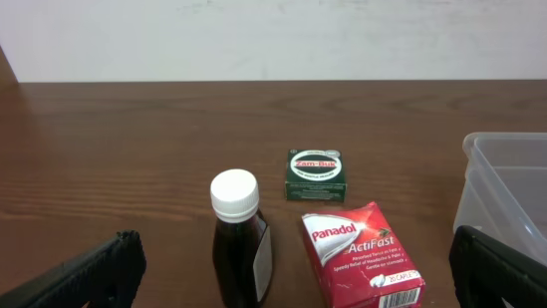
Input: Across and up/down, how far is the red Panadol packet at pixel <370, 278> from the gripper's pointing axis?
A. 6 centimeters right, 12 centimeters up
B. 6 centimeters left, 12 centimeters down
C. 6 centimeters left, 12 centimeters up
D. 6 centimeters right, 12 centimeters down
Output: D. 6 centimeters right, 12 centimeters down
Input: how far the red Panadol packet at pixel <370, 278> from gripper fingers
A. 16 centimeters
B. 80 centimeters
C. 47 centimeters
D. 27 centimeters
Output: A. 16 centimeters
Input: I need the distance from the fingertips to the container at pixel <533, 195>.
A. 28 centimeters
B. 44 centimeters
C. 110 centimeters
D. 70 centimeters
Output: A. 28 centimeters
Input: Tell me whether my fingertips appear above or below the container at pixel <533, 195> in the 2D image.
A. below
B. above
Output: A. below
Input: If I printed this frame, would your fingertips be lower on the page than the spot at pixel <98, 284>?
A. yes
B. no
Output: B. no
